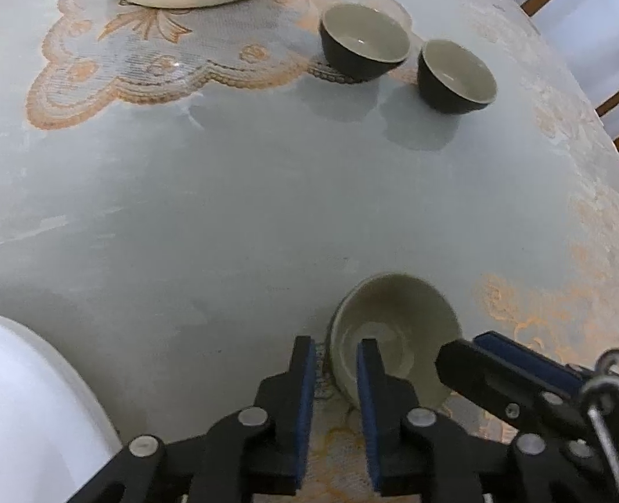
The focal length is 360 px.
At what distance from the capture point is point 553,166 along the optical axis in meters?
0.244

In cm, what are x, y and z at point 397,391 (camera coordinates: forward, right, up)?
(8.7, 2.3, -3.7)

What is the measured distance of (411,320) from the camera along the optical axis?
5.85 inches

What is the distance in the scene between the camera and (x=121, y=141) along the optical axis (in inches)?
6.45

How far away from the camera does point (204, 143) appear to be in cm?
17.5

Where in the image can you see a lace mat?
(116, 58)

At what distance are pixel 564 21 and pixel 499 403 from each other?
1.215 metres

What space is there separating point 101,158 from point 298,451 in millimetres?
167

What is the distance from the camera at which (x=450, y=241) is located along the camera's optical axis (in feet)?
0.628

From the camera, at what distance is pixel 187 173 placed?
0.167 metres

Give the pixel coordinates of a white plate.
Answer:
(0, 441)

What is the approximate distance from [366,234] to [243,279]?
0.216 ft

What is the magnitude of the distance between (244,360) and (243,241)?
0.054 meters

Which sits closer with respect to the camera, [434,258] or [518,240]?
[434,258]

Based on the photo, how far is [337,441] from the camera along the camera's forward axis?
0.475ft

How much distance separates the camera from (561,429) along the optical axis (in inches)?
2.71

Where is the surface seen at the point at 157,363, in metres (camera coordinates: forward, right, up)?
(0.138, -0.066, -0.048)

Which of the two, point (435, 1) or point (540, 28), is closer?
point (435, 1)

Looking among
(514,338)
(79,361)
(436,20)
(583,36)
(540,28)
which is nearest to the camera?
(79,361)
